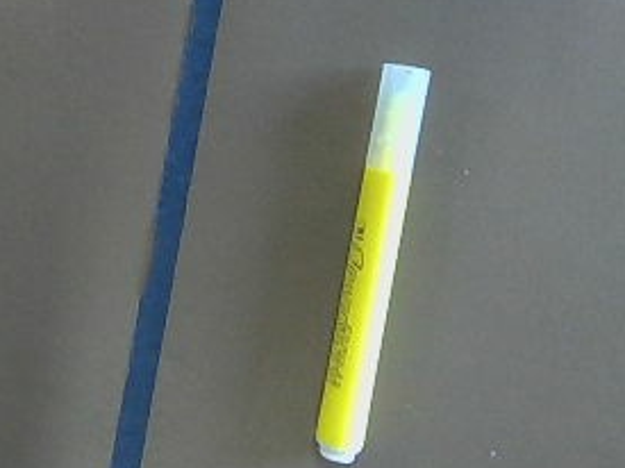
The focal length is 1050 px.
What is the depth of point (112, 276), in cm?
36.1
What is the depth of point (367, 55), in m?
0.36
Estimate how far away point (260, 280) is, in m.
0.36
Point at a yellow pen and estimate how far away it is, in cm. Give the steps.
Position in the image: (405, 82)
Opposite edges: (335, 459), (406, 66)
Span in the image = √((406 - 335)² + (459 - 66)²) = 399 px
True span ≈ 13.2 cm
Distance from the camera = focal length × true span / span in the image = 1050 × 13.2 / 399 = 34.7 cm
